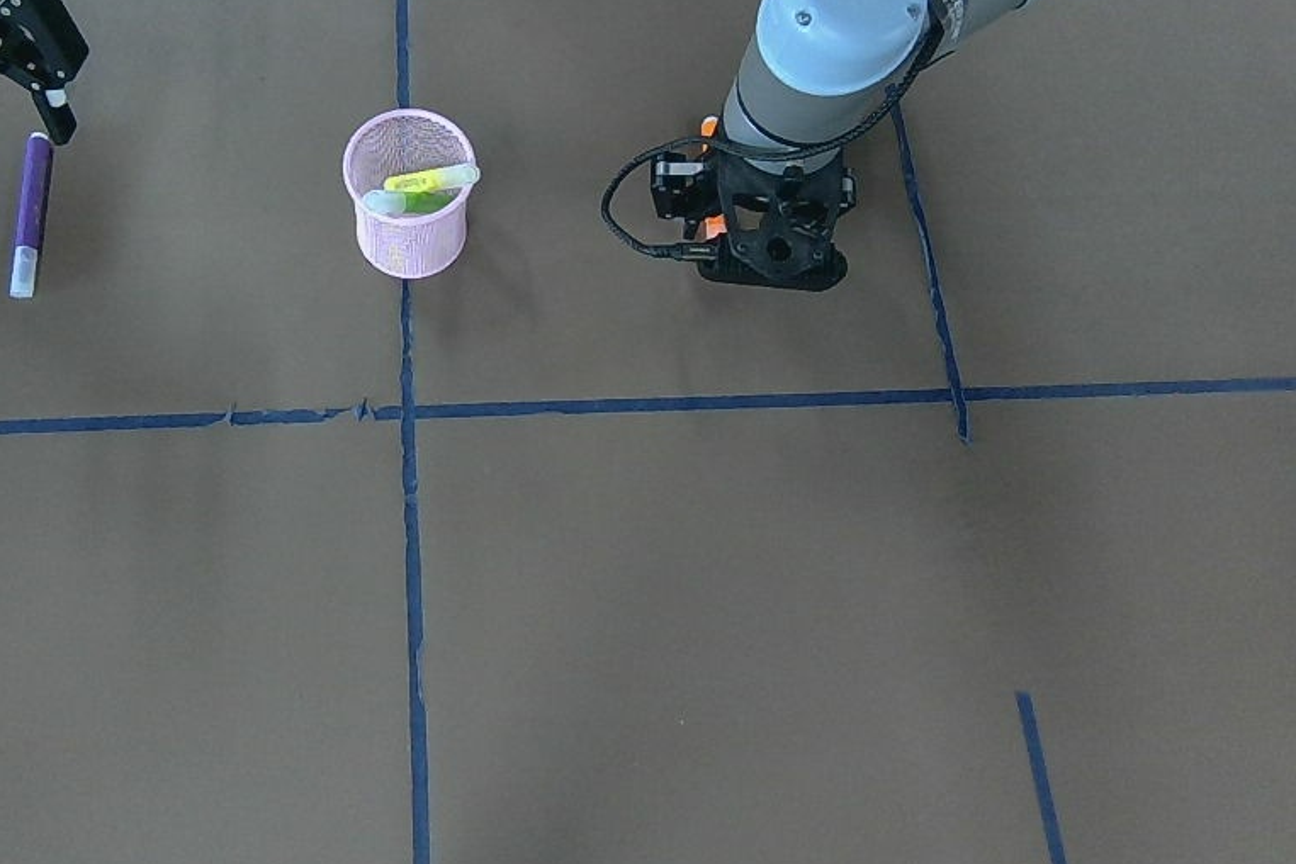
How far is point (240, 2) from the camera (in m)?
0.969
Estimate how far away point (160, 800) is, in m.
0.727
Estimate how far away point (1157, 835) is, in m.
0.746
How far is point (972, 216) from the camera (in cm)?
92.0
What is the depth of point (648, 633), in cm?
77.8
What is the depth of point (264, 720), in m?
0.748
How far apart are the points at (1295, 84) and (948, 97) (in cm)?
29.6
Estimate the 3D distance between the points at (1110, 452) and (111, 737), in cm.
71.4
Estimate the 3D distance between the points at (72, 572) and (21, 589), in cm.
3.4
